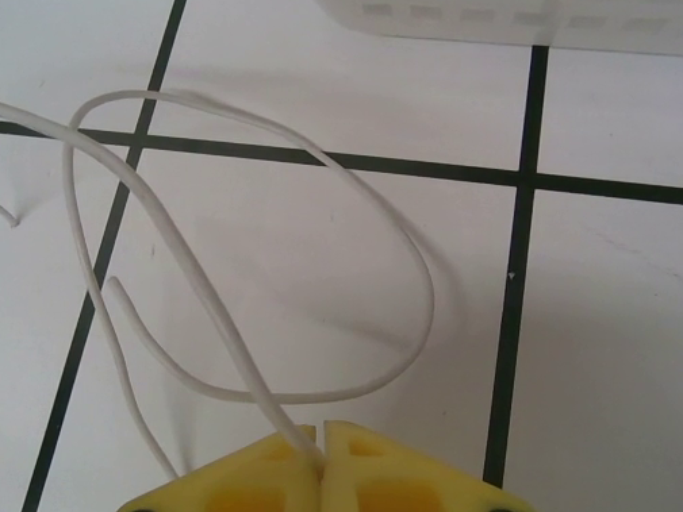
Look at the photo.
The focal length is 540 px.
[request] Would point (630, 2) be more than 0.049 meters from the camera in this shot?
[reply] yep
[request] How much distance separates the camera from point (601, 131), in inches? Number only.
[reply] 4.9
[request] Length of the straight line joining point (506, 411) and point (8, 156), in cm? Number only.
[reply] 14.7
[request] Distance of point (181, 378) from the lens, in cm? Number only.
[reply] 12.2
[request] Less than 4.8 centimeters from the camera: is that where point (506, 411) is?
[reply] nope
